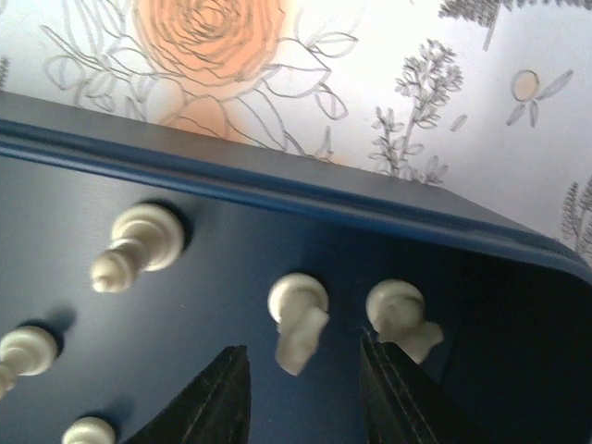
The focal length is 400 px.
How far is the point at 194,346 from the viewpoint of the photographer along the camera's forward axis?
12.9 centimetres

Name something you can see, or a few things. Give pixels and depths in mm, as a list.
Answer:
- white knight (297,325): 100 mm

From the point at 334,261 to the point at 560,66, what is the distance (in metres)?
0.086

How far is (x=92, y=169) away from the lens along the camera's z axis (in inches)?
2.24

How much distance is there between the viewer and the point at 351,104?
4.42 inches

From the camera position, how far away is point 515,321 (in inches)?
3.92

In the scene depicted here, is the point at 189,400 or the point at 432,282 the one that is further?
the point at 432,282

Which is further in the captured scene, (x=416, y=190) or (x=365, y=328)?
(x=365, y=328)

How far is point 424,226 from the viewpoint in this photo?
6.2 cm

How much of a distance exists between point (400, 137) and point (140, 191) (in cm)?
7.7

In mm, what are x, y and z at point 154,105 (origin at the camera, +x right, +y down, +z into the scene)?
(-40, -32, 112)

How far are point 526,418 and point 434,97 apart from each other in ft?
0.280

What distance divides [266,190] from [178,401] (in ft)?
0.125

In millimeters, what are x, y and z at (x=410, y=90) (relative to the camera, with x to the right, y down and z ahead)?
(32, -37, 112)

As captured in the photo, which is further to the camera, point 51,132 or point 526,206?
point 526,206

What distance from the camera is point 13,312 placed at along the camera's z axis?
0.124 meters

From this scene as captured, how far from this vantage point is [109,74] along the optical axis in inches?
4.31

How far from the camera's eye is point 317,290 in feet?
0.392
